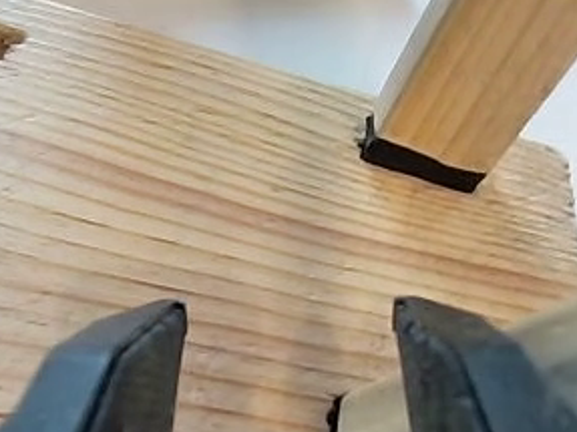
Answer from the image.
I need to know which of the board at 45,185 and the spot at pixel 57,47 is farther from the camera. spot at pixel 57,47
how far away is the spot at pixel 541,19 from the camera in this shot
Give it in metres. 0.143
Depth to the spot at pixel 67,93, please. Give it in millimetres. 160
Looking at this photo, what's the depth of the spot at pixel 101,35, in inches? 7.0
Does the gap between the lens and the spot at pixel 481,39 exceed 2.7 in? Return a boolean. True
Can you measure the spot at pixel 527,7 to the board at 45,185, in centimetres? 11.6
